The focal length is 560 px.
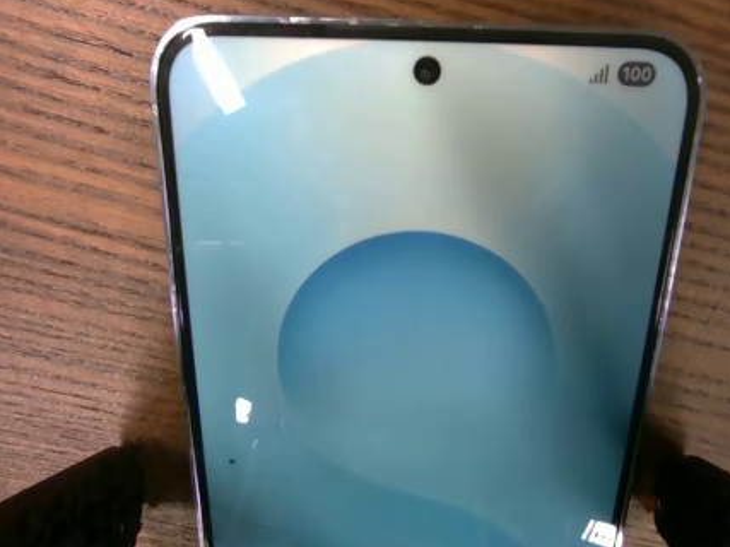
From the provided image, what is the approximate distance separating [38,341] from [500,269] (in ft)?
0.25

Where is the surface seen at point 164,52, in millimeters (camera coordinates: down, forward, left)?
(-30, 79, 27)

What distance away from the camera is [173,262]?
8.6 cm

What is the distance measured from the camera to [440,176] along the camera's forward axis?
77mm

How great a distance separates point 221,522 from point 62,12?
82 mm

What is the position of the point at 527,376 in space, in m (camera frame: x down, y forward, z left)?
(0.016, 0.084, -0.025)

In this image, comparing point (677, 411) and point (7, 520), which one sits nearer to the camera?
point (7, 520)

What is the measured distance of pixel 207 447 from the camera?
0.305ft

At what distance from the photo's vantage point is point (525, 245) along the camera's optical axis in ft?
0.26

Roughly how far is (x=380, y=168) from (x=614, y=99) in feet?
0.11

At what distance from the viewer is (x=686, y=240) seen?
82mm

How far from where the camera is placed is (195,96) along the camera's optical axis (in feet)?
0.26

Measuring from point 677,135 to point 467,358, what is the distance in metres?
0.04

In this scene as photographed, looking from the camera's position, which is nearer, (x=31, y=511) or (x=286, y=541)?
(x=31, y=511)

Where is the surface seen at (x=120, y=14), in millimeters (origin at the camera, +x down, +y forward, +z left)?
(-36, 79, 33)

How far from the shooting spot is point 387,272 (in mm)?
81

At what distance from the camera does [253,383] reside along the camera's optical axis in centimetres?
8.8

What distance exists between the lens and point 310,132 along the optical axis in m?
0.08

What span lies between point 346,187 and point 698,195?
0.05m
